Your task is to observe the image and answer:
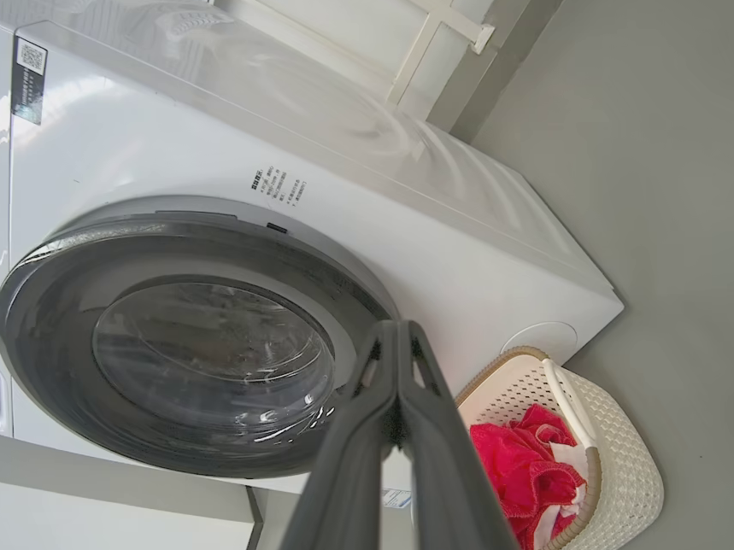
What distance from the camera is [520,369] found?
1.716 ft

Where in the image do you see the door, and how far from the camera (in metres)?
[178,342], 0.553 metres

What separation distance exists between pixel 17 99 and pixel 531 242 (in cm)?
53.3

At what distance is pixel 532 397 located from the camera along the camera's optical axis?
555 mm

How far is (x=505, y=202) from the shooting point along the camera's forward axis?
59.1cm

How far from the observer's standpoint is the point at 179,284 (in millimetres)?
471

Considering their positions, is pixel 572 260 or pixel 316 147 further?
pixel 572 260

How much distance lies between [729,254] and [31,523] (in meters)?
2.097

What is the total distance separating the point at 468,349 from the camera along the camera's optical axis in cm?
53.9

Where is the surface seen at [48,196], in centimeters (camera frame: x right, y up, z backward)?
(-30.2, 7.4, -40.0)

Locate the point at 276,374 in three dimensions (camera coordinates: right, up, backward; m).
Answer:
(-0.132, -0.144, -0.617)

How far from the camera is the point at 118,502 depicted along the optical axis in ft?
5.111

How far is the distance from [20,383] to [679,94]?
905 millimetres

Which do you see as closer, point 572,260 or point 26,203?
point 26,203

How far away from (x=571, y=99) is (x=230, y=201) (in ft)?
2.225

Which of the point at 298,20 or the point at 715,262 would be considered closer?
the point at 715,262

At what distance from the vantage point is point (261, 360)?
0.596 metres

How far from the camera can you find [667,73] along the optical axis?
0.573 metres
